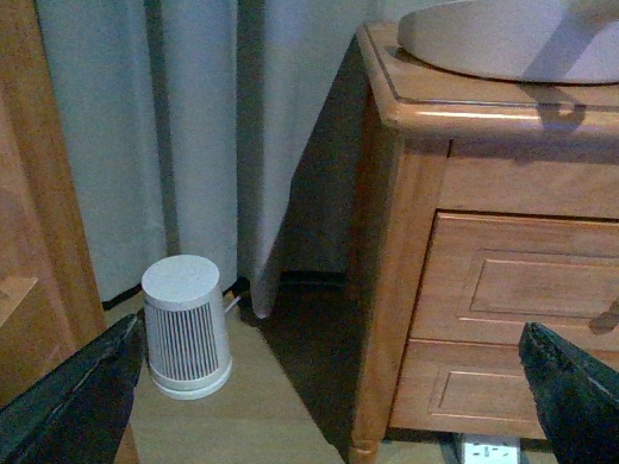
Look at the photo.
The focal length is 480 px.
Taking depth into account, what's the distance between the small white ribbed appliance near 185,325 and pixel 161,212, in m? approx. 0.234 m
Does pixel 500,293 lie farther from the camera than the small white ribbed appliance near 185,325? no
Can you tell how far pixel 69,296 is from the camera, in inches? approx. 13.4 in
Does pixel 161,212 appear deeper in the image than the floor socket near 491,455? yes
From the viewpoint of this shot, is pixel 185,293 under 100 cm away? yes
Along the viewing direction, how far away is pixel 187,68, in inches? approx. 25.8 in
